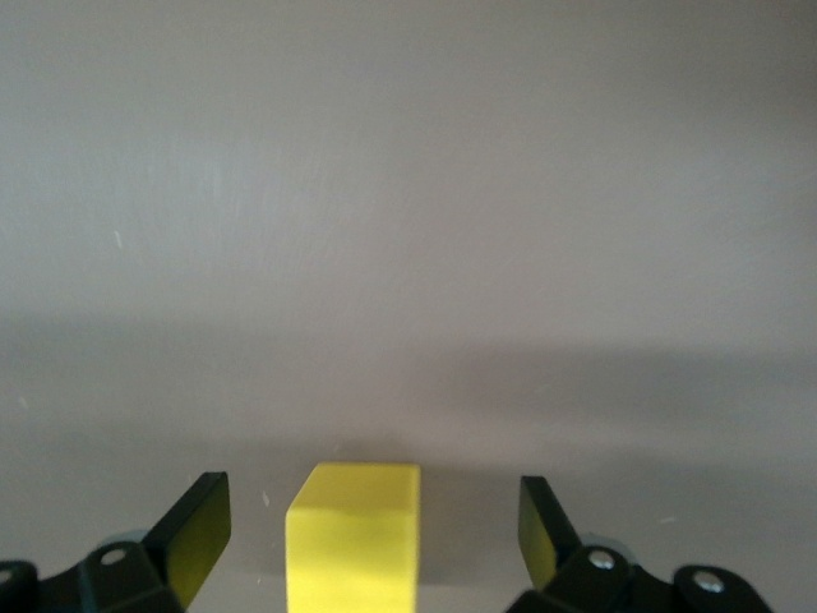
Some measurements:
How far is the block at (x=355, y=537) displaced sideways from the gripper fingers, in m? left by 0.010 metres
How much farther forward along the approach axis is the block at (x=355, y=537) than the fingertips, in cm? 1.8 centimetres
